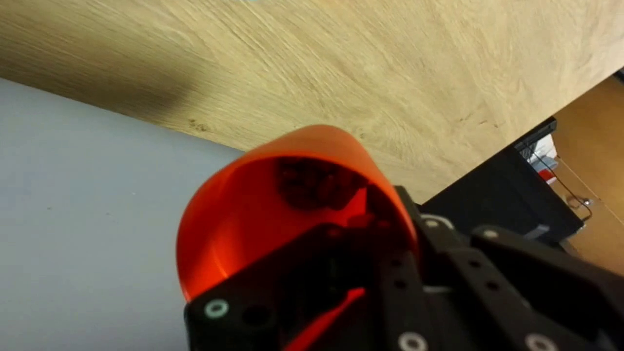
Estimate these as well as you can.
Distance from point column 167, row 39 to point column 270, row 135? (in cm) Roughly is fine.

about 17 centimeters

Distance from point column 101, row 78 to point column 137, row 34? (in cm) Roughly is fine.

about 4 centimeters

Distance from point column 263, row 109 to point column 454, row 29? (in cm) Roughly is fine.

about 24 centimeters

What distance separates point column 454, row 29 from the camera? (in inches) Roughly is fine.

about 16 inches

